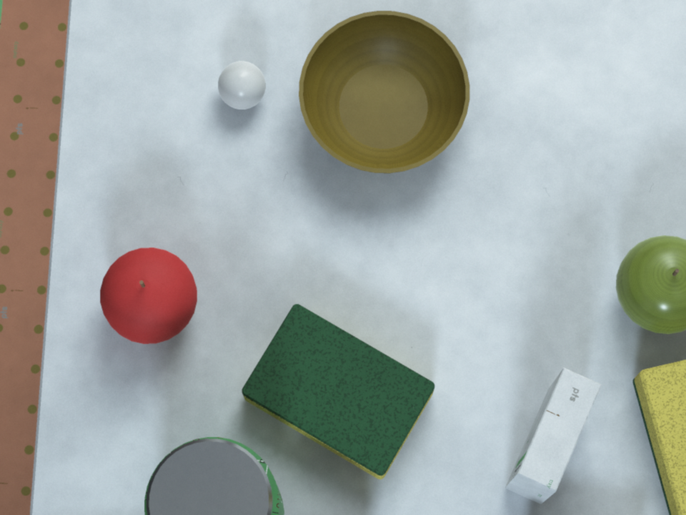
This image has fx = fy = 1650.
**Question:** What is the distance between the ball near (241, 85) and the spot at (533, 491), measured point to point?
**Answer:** 0.340 metres

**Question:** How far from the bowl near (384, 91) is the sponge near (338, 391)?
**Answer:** 0.222 metres

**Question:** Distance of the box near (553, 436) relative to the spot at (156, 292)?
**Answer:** 0.273 metres

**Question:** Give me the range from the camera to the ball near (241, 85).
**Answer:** 1.145 metres

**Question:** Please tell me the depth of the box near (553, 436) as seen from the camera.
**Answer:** 1.032 metres

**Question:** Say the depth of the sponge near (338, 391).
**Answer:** 1.097 metres

